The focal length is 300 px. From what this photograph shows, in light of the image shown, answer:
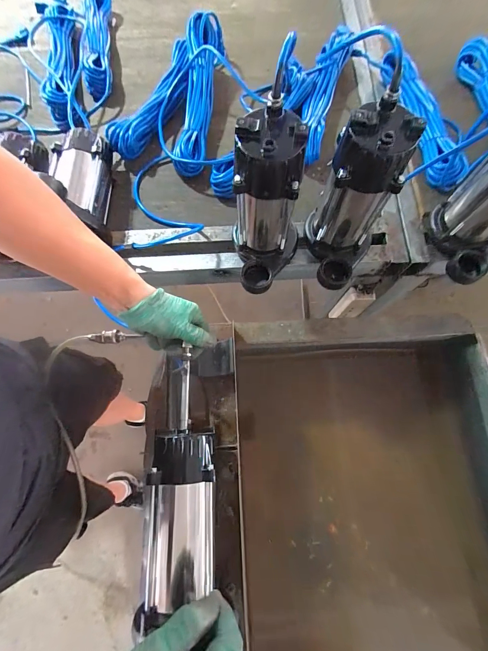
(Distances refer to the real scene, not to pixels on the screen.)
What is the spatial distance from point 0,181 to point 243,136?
0.269 metres

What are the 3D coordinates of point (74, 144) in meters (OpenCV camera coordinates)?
(-0.315, -0.337, 0.553)

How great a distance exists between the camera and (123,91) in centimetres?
72.5

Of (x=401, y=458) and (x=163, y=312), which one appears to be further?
(x=401, y=458)

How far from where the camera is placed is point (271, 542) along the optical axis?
2.089 ft

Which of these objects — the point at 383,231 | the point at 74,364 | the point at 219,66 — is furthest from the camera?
the point at 219,66

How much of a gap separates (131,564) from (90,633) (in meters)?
0.243

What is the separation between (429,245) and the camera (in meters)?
0.562

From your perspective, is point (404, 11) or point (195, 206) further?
point (404, 11)

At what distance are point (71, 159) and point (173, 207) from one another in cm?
19.7

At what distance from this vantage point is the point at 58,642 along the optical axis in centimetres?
105.9

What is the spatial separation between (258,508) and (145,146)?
2.750 feet

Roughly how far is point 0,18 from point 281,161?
3.619 feet

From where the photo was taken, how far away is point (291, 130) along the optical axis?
1.127ft

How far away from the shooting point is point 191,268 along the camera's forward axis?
22.22 inches

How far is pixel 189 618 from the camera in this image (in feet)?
0.900

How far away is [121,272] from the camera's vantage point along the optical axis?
0.388m

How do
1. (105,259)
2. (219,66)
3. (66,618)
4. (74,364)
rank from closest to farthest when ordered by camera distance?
1. (105,259)
2. (74,364)
3. (219,66)
4. (66,618)

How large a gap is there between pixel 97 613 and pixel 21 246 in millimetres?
1392

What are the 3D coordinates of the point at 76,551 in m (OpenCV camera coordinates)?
(-0.621, 0.839, 1.099)

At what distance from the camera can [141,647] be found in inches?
10.25

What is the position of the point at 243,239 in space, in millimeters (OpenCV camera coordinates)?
(-1, -151, 522)

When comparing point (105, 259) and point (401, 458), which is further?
point (401, 458)
